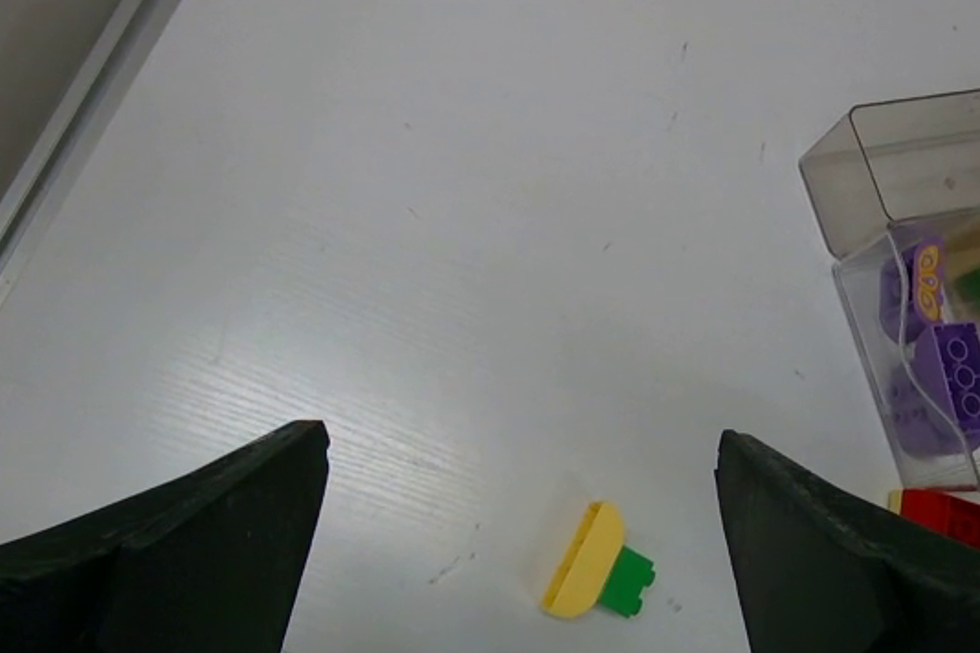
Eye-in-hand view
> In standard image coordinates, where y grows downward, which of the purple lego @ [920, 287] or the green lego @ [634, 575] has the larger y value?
the green lego
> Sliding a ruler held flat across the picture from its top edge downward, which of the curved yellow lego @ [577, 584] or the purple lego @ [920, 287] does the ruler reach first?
the purple lego
